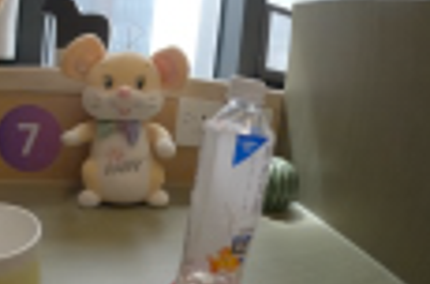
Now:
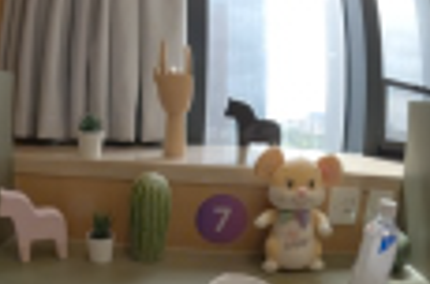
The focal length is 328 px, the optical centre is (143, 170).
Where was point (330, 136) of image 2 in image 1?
[198, 62]
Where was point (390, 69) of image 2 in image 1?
out of view
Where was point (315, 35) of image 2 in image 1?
out of view
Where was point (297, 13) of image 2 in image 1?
out of view
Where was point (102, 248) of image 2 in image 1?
out of view
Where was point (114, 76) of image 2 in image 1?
out of view
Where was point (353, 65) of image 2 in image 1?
out of view
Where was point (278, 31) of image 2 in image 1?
out of view
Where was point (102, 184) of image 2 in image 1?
out of view
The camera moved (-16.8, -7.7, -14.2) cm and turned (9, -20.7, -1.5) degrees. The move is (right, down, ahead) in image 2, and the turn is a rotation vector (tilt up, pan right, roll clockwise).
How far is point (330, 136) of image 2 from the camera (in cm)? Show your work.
Match in image 1: (198, 62)
Lens distortion: too large to triangulate
Depth ≈ 126.9 cm
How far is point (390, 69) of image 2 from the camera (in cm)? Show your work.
Match in image 1: out of view, so can't triangulate
Depth ≈ 110.4 cm
